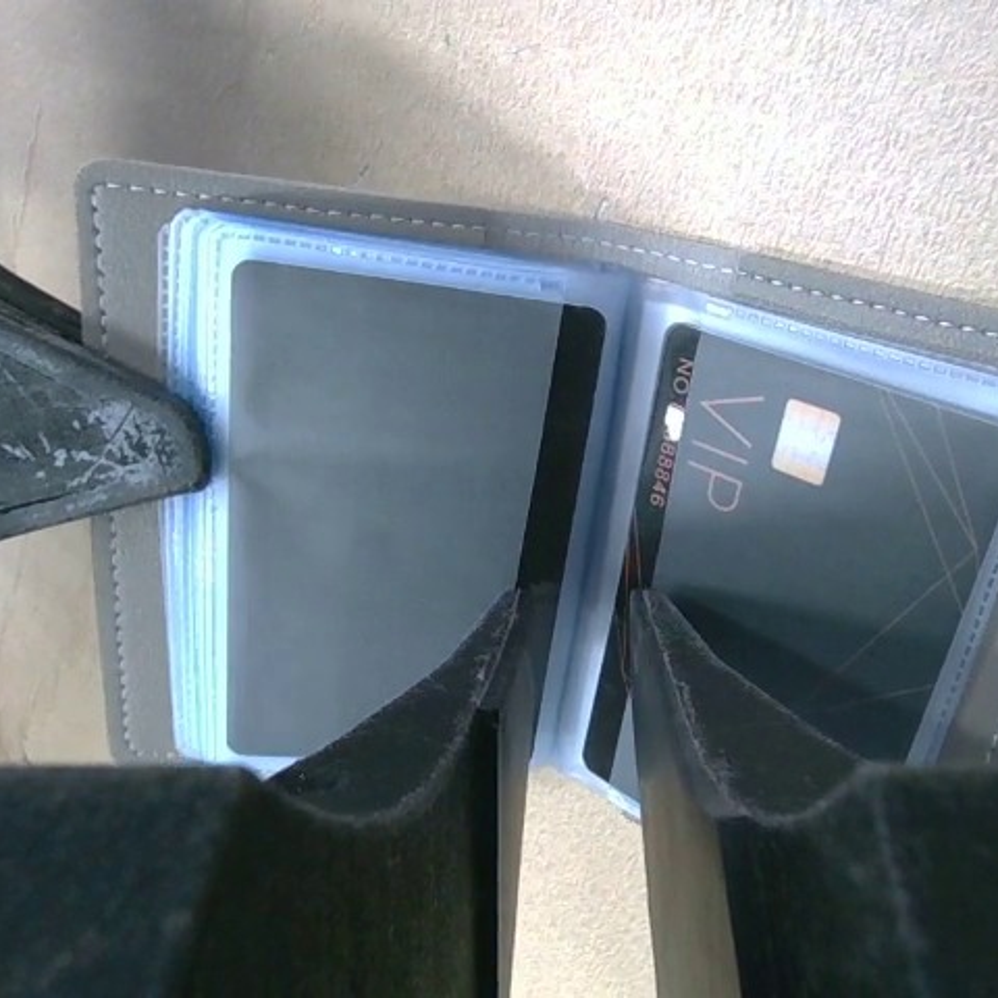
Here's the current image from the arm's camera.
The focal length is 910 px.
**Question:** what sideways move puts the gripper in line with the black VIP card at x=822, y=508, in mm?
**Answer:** Right: 35 mm

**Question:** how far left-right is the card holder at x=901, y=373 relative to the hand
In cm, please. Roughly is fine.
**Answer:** Right: 4 cm

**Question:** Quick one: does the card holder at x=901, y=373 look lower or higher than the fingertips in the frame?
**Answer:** Higher

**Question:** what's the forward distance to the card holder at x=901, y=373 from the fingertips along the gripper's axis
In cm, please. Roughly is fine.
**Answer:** 1 cm

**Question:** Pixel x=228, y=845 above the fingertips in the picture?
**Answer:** No

